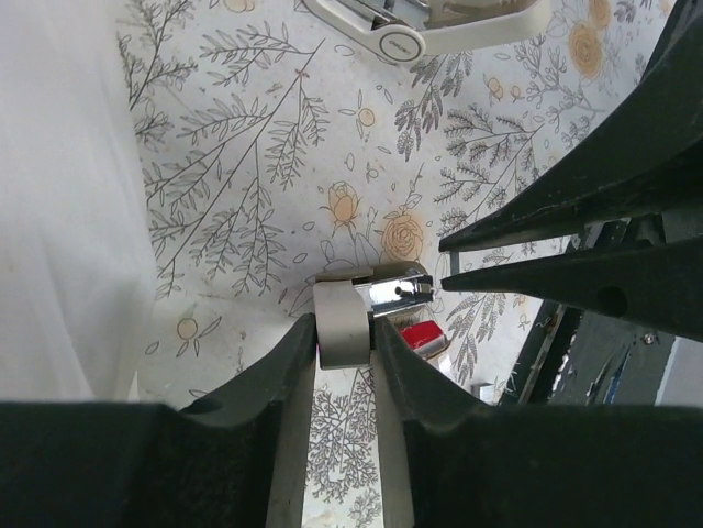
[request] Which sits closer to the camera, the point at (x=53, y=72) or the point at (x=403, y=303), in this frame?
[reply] the point at (x=53, y=72)
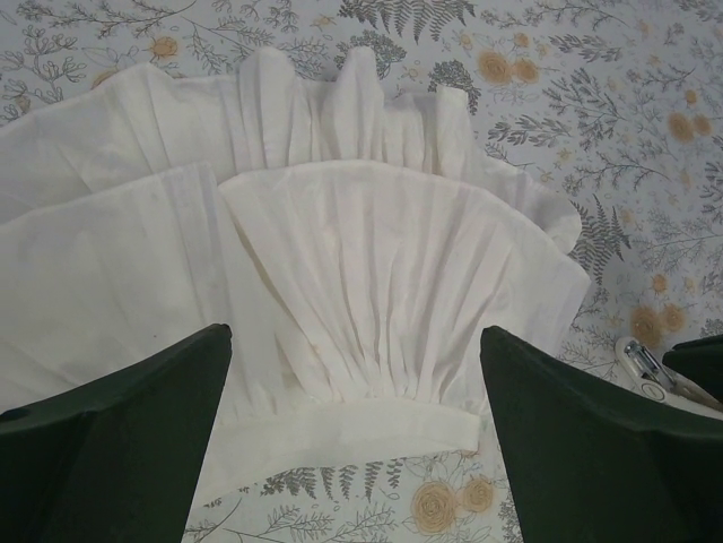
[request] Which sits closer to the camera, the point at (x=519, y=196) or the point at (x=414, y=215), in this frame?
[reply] the point at (x=414, y=215)
